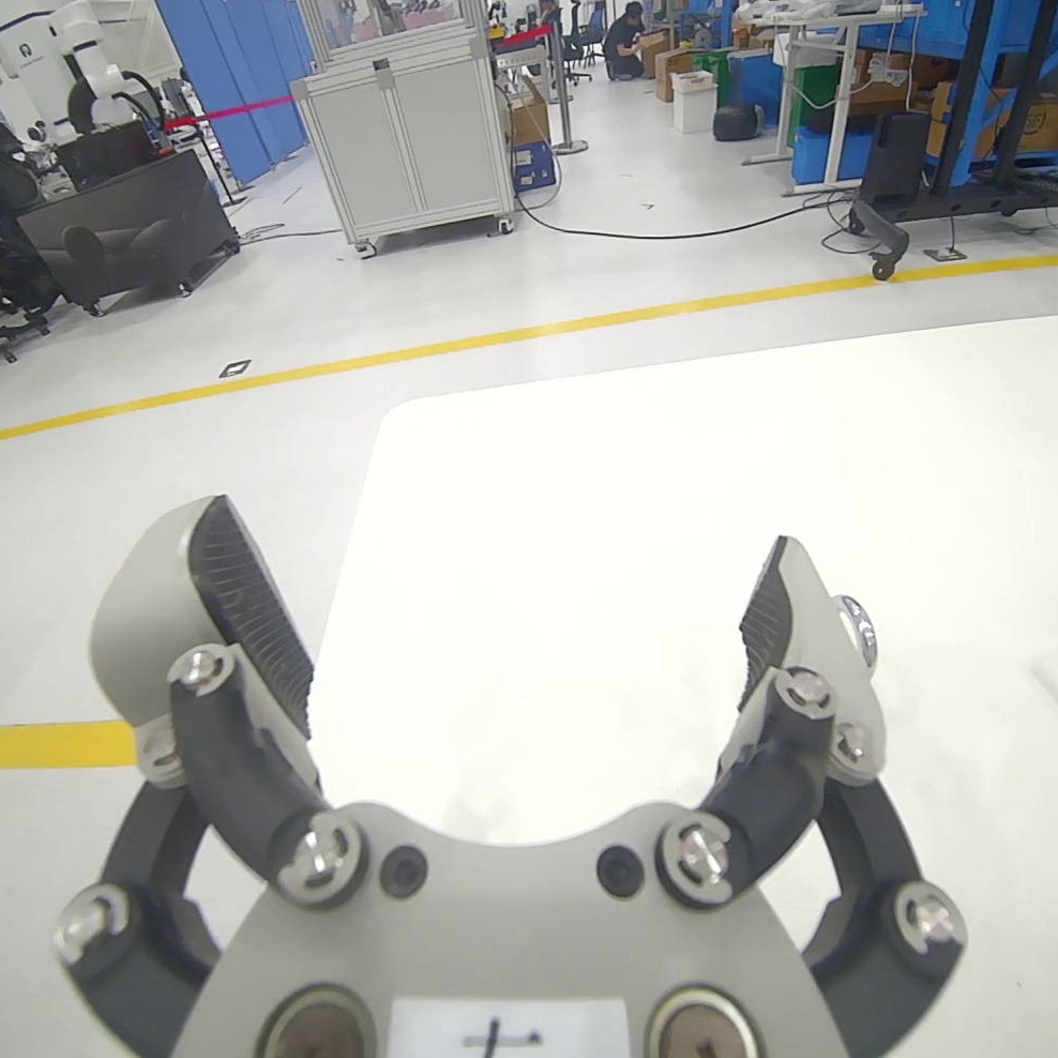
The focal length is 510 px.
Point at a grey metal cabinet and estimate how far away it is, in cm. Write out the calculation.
Location: (409, 152)
Opposite edges: (320, 166), (502, 121)
Apparent span = √((502 - 320)² + (166 - 121)²) = 187 px
Real span ≈ 97.6 cm
Depth = focal length · real span / apparent span = 510 · 97.6 / 187 = 266.2 cm
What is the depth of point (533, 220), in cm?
281.1
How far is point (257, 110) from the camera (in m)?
5.666
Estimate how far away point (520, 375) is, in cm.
175.4
